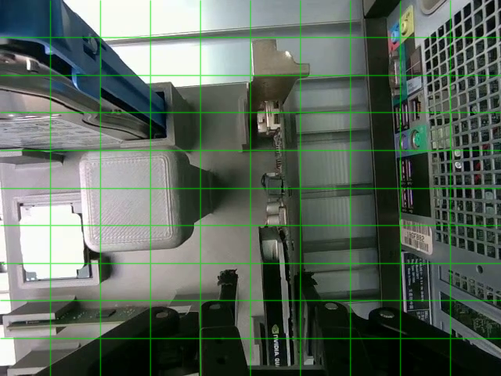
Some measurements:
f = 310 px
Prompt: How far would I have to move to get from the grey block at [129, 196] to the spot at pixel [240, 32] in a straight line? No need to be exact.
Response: Straight line: 19cm.

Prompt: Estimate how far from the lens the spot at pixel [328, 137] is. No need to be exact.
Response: Roughly 23cm from the viewpoint.

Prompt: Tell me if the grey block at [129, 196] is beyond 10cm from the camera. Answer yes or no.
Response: No

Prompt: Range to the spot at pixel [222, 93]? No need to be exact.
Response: Depth: 22cm.

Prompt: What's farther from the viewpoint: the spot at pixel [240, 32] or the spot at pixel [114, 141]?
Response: The spot at pixel [240, 32], by depth.

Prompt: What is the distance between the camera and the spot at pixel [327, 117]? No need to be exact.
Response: It's roughly 23cm from the lens.

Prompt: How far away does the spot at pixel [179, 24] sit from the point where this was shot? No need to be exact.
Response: The depth is 23cm.

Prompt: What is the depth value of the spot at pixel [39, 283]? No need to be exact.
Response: Its depth is about 21cm.

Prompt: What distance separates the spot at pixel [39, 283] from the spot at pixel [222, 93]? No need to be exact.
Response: roughly 18cm

